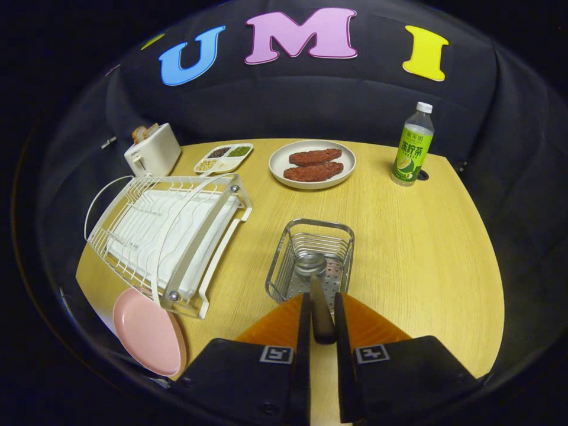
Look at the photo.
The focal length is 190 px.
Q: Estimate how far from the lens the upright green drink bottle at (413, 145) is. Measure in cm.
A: approximately 29.2 cm
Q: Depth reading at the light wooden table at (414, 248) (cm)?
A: approximately 25.9 cm
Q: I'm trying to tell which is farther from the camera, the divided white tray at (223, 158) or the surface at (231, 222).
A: the divided white tray at (223, 158)
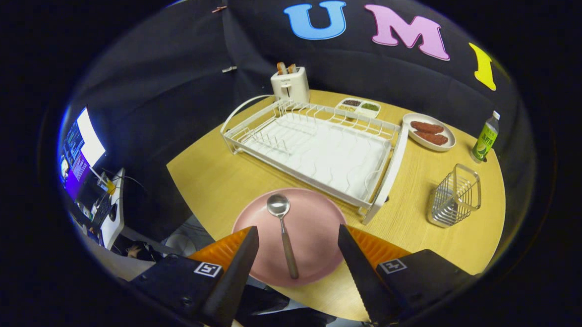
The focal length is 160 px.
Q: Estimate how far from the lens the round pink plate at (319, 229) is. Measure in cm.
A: approximately 24.0 cm
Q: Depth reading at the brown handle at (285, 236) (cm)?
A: approximately 23.6 cm
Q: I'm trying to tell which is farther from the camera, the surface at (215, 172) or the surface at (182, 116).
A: the surface at (182, 116)
